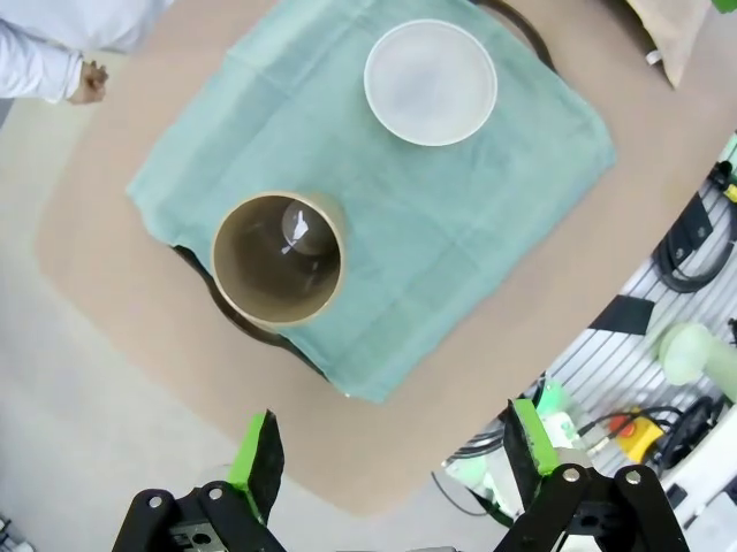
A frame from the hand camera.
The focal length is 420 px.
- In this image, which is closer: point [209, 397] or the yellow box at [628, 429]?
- Point [209, 397]
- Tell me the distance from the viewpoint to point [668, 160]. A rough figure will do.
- 0.39 m
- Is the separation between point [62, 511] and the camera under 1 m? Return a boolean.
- False
